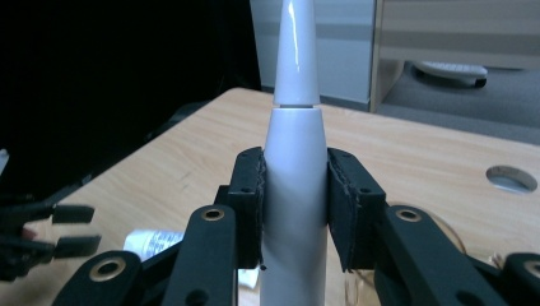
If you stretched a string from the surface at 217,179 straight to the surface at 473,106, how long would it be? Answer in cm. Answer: approx. 151.8 cm
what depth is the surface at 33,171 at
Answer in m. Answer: approx. 0.961 m
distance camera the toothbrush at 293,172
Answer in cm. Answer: approx. 9.0 cm
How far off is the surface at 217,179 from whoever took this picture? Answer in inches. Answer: approx. 16.8 in
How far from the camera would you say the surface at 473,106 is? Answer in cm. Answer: approx. 140.8 cm
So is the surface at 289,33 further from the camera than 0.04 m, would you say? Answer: yes
